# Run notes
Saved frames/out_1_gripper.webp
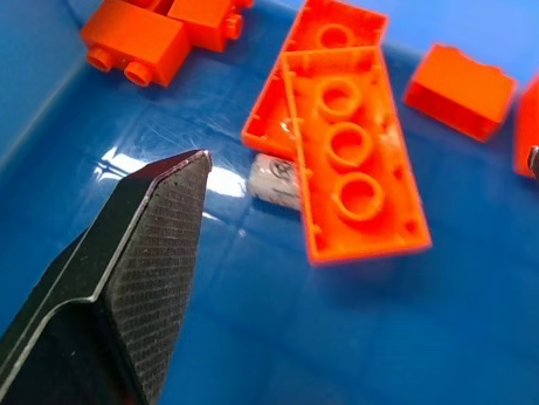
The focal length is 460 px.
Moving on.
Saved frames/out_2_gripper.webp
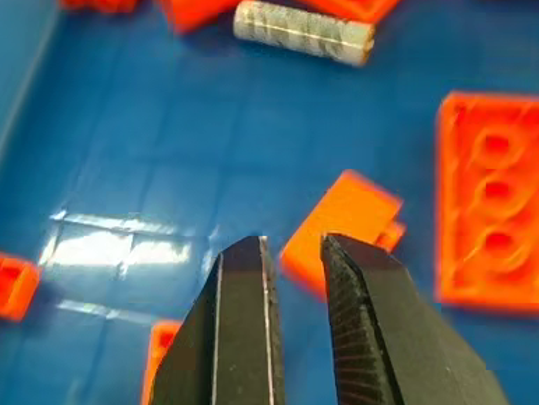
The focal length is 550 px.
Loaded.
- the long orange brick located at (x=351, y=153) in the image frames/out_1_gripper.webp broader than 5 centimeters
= no
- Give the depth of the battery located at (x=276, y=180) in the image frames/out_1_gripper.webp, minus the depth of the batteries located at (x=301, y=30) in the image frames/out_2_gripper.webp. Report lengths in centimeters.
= -5.4
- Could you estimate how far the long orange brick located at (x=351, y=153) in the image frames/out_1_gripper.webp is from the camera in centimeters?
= 13.2
